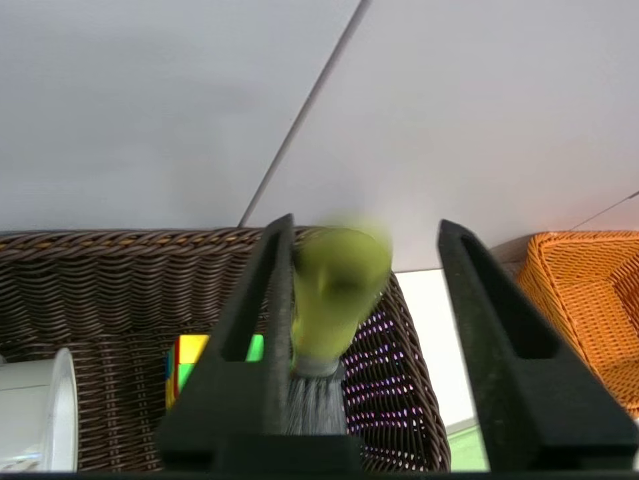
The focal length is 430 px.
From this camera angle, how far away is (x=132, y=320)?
0.31 m

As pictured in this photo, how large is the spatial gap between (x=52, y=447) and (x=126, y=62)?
0.17m

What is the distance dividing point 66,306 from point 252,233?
0.12 meters

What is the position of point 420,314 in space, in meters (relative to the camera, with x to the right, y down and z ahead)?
(0.108, 0.079, 0.455)

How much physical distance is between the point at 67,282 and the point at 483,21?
0.26 meters

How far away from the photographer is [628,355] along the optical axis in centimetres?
54.5

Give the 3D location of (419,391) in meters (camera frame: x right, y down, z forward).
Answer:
(0.068, 0.102, 0.288)

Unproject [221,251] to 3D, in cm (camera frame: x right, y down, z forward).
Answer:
(-6.2, 0.7, 27.5)

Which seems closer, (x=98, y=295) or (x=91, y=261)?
(x=91, y=261)

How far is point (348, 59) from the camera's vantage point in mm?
178

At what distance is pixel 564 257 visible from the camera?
50.6 cm

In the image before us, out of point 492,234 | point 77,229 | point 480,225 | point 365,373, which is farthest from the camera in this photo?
point 492,234

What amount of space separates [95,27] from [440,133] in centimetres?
17.6

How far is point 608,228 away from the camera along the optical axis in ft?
1.68

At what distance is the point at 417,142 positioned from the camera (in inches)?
9.71

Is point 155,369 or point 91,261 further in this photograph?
point 155,369

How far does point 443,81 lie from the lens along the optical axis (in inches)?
8.04

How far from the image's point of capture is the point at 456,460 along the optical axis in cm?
38.8

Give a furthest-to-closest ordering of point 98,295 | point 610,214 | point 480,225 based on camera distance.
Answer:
point 610,214 > point 480,225 > point 98,295

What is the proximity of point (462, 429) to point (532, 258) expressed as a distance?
0.19 m

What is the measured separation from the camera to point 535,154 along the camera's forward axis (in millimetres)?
296

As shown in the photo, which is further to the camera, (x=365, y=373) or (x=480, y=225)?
(x=480, y=225)

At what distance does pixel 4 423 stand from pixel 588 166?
15.97 inches
